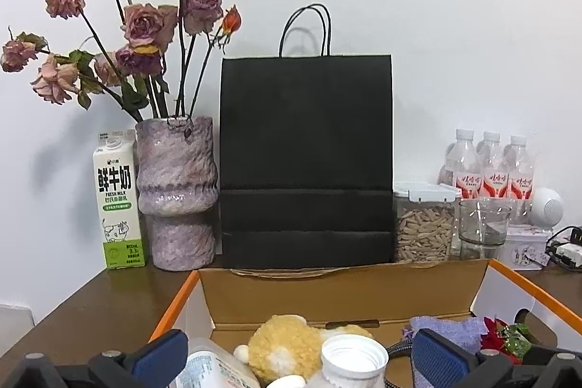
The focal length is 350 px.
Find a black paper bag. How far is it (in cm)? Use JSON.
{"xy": [306, 155], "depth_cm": 50.0}
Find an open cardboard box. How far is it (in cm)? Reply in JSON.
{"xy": [346, 293], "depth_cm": 37.0}
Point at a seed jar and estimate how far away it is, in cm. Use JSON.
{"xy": [425, 226], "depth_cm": 52.9}
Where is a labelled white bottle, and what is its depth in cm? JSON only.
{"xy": [219, 385], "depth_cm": 19.1}
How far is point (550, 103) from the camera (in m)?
0.563
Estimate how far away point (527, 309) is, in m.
0.291
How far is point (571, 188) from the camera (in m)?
0.615
